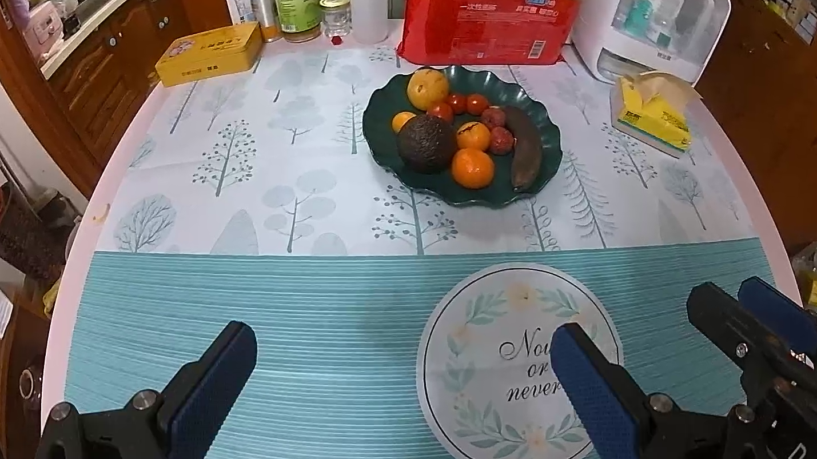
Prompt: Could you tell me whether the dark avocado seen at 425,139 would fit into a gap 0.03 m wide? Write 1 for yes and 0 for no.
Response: 0

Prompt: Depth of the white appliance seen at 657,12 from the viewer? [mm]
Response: Around 419 mm.

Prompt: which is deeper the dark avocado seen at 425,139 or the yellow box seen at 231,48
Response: It would be the yellow box.

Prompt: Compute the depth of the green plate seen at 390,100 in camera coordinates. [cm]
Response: 42.5 cm from the camera.

